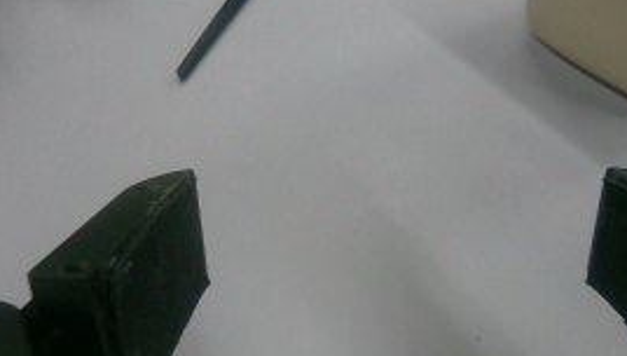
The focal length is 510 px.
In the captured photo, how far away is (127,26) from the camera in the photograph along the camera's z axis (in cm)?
27.1

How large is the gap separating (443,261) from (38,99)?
0.200 metres

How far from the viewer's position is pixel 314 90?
8.64 inches

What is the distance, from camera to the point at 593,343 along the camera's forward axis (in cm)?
13.7

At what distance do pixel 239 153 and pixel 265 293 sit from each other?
63mm

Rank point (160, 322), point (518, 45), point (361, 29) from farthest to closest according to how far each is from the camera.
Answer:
point (361, 29), point (518, 45), point (160, 322)

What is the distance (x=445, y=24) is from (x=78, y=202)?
17.2 centimetres

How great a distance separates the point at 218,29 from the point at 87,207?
10.5 centimetres

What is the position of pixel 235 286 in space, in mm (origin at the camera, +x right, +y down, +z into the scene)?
(-26, 37, 171)

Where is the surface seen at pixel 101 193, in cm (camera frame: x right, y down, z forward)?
(-8.2, 0.6, 20.7)

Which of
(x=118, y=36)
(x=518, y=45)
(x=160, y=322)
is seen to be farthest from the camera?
(x=118, y=36)

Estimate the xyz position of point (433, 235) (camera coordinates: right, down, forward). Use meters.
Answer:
(0.041, 0.019, 0.168)

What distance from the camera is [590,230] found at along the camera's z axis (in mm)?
158

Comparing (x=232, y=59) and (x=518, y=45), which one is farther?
(x=232, y=59)

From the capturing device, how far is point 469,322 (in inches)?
5.83

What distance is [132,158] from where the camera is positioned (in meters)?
0.215

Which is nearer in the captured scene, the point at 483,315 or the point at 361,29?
the point at 483,315

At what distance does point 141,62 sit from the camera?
9.91 inches

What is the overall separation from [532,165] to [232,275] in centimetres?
11.3

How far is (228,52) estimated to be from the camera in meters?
0.244

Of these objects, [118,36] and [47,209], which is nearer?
[47,209]

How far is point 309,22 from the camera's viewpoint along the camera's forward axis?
0.810 ft

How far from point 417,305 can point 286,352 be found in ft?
0.141
